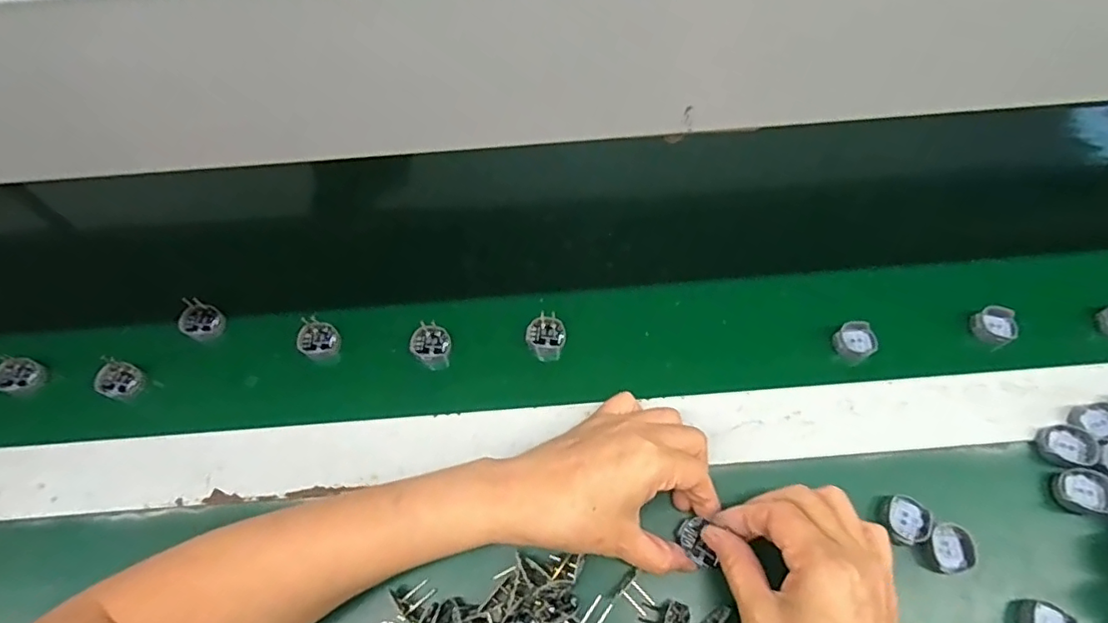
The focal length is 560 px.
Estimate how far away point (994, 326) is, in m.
0.413
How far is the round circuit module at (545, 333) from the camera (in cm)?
42.9
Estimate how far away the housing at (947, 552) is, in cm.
34.2
